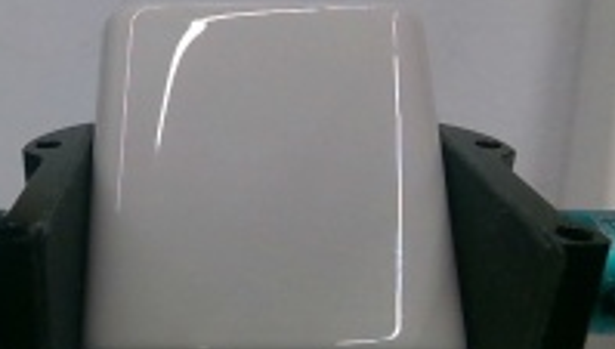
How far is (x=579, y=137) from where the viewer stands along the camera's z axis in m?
0.189

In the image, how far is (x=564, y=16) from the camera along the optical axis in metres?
0.221

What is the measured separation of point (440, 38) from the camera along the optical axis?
21.6cm

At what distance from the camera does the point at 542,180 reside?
0.195 m

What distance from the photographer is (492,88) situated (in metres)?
0.208

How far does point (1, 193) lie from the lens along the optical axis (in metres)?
0.186

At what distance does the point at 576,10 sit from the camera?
0.728 feet

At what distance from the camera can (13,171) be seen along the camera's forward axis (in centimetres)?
18.9

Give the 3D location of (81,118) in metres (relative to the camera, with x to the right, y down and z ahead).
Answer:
(-0.069, -0.017, 0.198)

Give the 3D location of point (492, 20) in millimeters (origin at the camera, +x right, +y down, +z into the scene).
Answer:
(56, -48, 219)

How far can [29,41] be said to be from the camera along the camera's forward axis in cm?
21.0
